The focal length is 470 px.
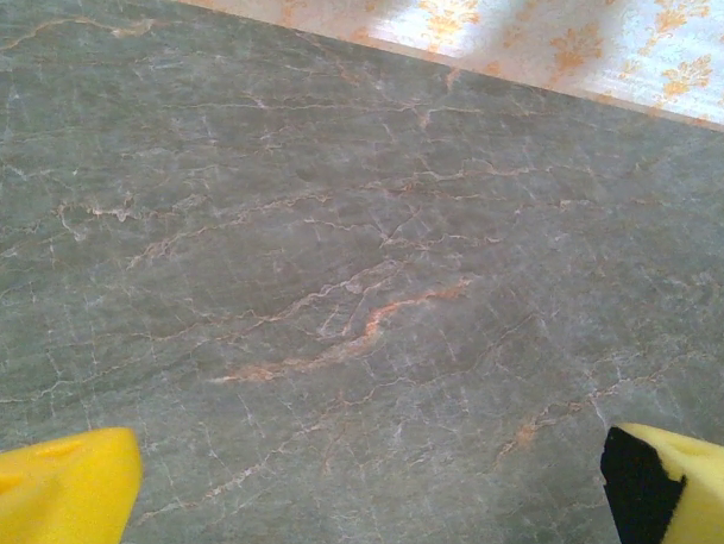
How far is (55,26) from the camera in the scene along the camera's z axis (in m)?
0.333

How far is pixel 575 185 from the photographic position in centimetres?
41.8

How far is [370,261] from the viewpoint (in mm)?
311

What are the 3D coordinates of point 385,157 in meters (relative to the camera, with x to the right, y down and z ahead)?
(0.019, -0.088, 0.364)

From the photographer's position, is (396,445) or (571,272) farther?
(571,272)

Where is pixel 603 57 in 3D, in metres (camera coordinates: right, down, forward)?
(0.249, -0.221, 0.480)

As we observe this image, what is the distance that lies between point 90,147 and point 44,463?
27.3 centimetres

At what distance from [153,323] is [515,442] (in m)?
0.218

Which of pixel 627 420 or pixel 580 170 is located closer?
pixel 627 420

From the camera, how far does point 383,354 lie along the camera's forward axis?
0.280 m

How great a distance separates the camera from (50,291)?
243mm

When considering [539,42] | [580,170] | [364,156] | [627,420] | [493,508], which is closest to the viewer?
[493,508]

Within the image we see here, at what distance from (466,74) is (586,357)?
288 mm

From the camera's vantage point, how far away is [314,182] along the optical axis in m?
0.331

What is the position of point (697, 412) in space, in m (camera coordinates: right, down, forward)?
(0.239, 0.100, 0.328)

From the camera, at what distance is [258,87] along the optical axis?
36.2 cm

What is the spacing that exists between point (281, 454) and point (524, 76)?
0.438 meters

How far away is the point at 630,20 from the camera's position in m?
0.449

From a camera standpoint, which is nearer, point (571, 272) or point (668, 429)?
point (668, 429)

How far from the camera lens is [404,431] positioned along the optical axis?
261 millimetres

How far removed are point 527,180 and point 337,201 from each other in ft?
0.581

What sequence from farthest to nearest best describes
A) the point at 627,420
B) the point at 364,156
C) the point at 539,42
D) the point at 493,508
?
the point at 539,42 > the point at 364,156 > the point at 627,420 > the point at 493,508

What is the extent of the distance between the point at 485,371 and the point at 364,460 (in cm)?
9.8
